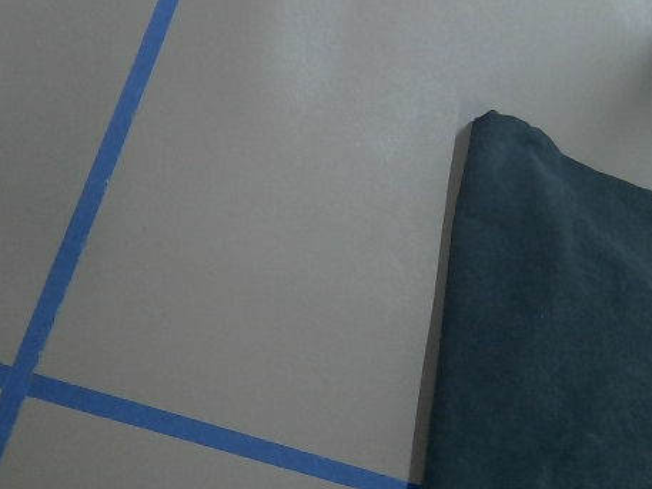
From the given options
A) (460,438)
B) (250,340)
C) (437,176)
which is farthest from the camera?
(437,176)

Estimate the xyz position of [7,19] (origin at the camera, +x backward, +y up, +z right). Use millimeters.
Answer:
(-315, 111, -156)

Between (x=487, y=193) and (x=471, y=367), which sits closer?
(x=471, y=367)

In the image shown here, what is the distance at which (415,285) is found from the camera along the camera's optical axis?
1.215ft

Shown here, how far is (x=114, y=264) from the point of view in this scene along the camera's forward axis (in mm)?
305

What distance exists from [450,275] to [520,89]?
0.479 ft

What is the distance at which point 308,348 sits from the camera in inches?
13.14

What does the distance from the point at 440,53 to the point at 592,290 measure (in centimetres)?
17.2

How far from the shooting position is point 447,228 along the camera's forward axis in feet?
1.28

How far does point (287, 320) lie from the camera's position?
33.3cm

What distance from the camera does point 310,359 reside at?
1.091ft

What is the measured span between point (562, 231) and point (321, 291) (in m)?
0.16

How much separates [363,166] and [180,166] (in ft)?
0.34

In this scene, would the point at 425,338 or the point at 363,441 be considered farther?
the point at 425,338

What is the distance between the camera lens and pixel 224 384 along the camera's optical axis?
1.024ft

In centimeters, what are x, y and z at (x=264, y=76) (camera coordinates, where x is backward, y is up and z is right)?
(-36.5, 9.3, -3.4)

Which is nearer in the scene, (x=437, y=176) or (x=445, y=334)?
(x=445, y=334)

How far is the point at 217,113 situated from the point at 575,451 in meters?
0.27

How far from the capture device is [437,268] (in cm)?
37.9

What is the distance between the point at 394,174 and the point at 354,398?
0.424 feet

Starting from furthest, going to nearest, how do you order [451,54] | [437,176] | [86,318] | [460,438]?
[451,54] > [437,176] > [460,438] > [86,318]

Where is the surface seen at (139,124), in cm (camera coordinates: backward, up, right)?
(-32.8, 6.0, -9.4)

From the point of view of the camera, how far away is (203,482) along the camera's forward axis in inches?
11.67
